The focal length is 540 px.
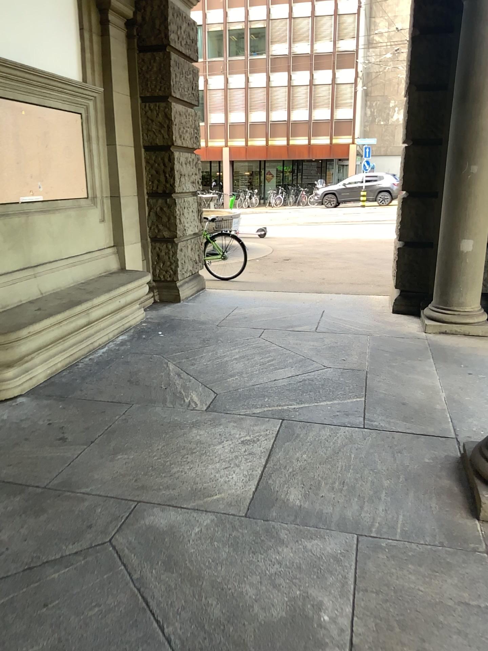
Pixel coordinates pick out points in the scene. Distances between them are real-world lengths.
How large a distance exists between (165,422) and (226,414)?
1.24 feet

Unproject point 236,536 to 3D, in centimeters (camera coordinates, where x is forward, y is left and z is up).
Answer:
(224, 3, -90)

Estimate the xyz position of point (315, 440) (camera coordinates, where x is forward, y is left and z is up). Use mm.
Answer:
(3047, -406, -683)

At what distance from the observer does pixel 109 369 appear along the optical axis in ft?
13.6

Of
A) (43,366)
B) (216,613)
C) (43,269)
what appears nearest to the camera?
(216,613)

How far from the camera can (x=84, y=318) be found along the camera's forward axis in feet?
14.4

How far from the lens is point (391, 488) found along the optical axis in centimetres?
257

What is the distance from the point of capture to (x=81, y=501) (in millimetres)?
2467

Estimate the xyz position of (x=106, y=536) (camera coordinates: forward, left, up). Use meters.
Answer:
(2.23, 0.56, -0.90)

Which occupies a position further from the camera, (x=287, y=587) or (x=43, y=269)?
(x=43, y=269)

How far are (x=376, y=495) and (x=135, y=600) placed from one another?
46.7 inches

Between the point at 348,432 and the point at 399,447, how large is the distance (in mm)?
305

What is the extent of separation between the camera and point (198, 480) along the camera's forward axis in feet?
8.65

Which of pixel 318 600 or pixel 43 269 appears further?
pixel 43 269

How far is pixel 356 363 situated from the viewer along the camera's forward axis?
423cm

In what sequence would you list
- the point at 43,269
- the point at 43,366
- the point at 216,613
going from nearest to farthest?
the point at 216,613 → the point at 43,366 → the point at 43,269

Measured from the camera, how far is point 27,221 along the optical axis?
169 inches

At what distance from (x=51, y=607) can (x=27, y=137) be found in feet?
11.7

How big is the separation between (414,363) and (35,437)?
2797mm

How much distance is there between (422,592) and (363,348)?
2.77m

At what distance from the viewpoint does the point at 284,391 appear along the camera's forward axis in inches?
146

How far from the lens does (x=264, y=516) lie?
2.37 metres
